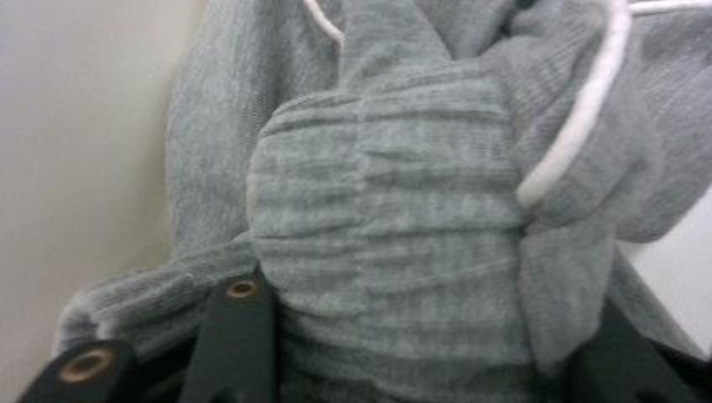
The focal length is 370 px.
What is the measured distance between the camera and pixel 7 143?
166 millimetres

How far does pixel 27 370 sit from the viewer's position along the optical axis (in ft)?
0.457

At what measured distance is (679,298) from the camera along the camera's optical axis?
0.102 meters

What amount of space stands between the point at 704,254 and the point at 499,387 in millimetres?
87

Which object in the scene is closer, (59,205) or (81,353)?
(81,353)

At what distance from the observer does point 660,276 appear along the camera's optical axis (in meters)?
0.104

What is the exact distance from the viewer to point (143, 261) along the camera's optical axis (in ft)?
0.460

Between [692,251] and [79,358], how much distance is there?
14.9 centimetres

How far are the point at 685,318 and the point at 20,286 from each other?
9.26 inches

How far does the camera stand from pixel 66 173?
15.9 centimetres

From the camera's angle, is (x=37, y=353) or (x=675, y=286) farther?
(x=37, y=353)

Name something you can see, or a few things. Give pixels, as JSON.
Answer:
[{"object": "garment", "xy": [395, 209]}]

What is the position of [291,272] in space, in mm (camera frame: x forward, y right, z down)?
(71, -13, 14)

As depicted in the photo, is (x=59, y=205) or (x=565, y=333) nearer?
(x=565, y=333)

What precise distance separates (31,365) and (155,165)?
0.293 feet

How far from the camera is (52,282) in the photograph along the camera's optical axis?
14.7 centimetres

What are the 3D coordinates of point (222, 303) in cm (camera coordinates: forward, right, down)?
(7.1, -2.6, 2.0)

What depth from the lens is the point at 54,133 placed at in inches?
6.43
